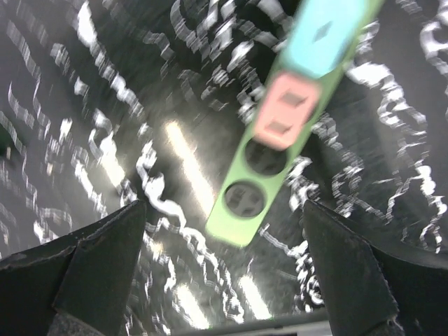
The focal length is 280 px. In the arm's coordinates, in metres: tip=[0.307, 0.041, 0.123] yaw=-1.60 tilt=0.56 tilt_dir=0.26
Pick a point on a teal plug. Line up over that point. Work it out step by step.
Teal plug: at (325, 31)
Where the gripper would land: (242, 161)
Offset right in the picture: about 0.049 m
Offset up in the picture: about 0.089 m
Picture right, in the arm's axes = (cos(yaw), sin(yaw)) = (cos(-1.60), sin(-1.60)) = (-0.029, -1.000)
Picture up, in the arm's axes = (-sin(yaw), cos(yaw)) = (1.000, -0.029)
Move = offset right * picture right + offset up * picture up = 0.049 * (-0.029, -1.000) + 0.089 * (1.000, -0.029) = (0.088, -0.052) m
Goal = tip + move = (0.307, 0.041) + (0.088, -0.052) = (0.395, -0.011) m
Distance to move = sqrt(0.088^2 + (-0.052)^2) = 0.102 m
Lined up already (within 0.02 m)? 0.102 >= 0.02, so no
